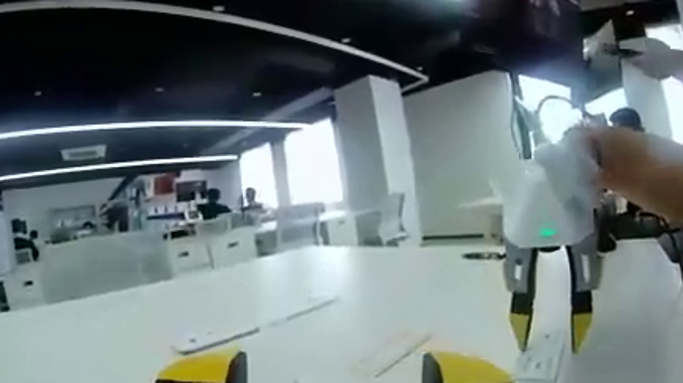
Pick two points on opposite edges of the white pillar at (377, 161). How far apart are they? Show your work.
Physical size: about 90.0 cm
Edges: (343, 166), (410, 157)
Size in pixels = sqrt((410 - 343)^2 + (166 - 157)^2) = 68 px
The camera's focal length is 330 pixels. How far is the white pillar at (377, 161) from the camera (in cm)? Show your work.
Distance = focal length * physical size / size in pixels = 330 * 90.0 / 68 = 436.8 cm
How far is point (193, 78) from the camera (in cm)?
359.2
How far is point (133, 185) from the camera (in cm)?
501.7
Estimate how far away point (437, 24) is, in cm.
313.6
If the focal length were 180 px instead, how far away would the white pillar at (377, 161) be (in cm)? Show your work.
Distance = focal length * physical size / size in pixels = 180 * 90.0 / 68 = 238.2 cm
